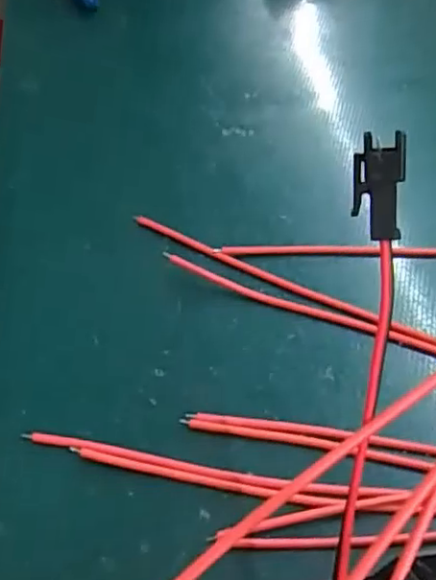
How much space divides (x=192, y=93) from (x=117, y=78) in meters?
0.04

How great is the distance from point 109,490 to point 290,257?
9.7 cm

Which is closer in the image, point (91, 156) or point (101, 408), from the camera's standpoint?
point (101, 408)

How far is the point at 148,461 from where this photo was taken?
0.612 ft

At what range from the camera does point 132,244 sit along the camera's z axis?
0.795 feet

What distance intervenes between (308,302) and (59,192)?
0.11 m

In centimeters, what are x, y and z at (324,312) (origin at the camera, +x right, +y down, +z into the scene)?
(3.5, 0.7, 21.2)

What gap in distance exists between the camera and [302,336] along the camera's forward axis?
20.7cm

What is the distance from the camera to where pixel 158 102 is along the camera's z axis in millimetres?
290

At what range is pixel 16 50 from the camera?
0.32 meters

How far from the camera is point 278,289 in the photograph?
0.22 m

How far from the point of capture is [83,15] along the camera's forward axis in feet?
1.12

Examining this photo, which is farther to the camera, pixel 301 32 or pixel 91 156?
pixel 301 32

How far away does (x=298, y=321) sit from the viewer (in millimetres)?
211

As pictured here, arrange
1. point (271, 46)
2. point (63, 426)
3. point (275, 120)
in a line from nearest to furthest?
point (63, 426)
point (275, 120)
point (271, 46)

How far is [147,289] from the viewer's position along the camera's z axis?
231 millimetres

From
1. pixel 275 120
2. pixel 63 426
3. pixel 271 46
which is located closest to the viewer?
pixel 63 426

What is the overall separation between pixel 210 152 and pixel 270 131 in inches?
1.04

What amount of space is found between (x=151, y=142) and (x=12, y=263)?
0.07m

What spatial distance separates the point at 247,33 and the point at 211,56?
0.03 metres

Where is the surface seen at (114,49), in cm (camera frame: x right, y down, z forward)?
(-4.9, -11.6, 31.9)

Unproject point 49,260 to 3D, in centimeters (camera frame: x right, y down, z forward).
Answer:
(-6.0, -1.1, 24.2)

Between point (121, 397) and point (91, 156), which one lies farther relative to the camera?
point (91, 156)
